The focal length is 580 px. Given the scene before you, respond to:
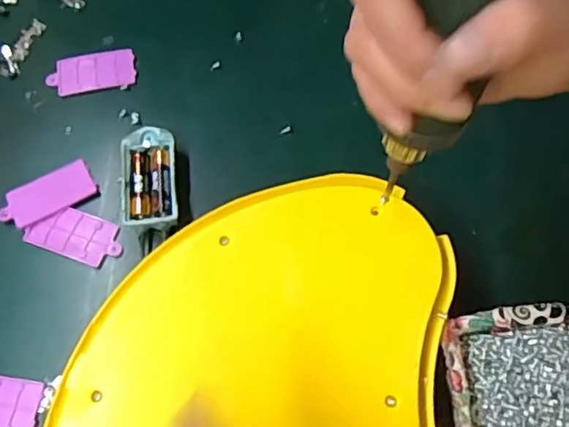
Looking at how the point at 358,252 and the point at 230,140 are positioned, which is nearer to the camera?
the point at 358,252

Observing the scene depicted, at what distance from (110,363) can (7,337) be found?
10.9 cm

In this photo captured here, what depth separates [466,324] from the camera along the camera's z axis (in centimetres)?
32.2

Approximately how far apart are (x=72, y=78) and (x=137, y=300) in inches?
8.46

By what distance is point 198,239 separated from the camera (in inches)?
13.57

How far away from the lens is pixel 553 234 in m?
0.395

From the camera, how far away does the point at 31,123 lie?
448mm

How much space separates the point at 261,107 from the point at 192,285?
172 mm

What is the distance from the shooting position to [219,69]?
1.513ft

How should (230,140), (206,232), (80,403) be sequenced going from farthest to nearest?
(230,140) → (206,232) → (80,403)

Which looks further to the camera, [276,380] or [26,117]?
[26,117]

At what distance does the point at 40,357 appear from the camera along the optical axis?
37.7 centimetres

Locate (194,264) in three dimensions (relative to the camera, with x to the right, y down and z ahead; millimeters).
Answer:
(-53, 30, 339)

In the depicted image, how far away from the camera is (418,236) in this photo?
0.338m

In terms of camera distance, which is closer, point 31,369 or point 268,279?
point 268,279

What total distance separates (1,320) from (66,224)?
0.076m

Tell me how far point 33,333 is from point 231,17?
29.0 cm

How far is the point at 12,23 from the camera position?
0.490m

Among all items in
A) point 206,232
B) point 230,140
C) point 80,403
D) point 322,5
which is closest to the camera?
point 80,403

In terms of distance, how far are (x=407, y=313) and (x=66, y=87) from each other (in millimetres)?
315

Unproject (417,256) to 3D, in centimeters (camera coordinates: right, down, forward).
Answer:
(7.7, 2.5, 33.4)

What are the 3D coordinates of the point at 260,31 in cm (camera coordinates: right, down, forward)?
(-2.0, -15.0, 47.8)

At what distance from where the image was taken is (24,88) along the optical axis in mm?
462
